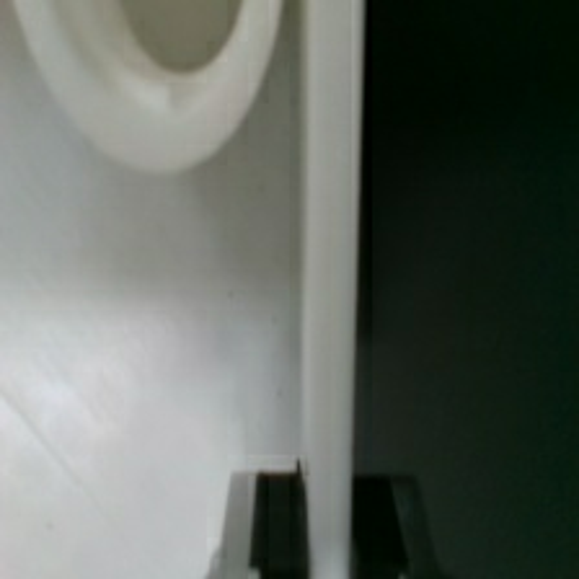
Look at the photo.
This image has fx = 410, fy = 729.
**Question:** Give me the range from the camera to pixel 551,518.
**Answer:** 13.3cm

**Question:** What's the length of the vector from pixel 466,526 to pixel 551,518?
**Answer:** 2.9cm

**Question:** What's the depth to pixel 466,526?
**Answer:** 13.1cm

